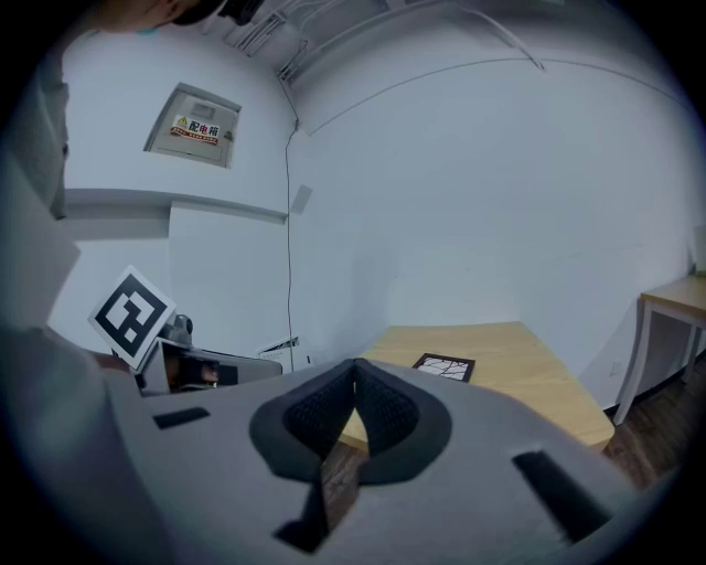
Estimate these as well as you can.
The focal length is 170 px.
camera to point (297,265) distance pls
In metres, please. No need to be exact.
roughly 1.09 metres
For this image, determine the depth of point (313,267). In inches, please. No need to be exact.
roughly 42 inches
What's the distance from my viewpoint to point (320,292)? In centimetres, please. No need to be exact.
roughly 104 centimetres
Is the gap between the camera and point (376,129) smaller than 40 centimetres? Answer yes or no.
no
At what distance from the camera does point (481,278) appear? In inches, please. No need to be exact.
roughly 23 inches
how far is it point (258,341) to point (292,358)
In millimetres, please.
roughly 220 millimetres
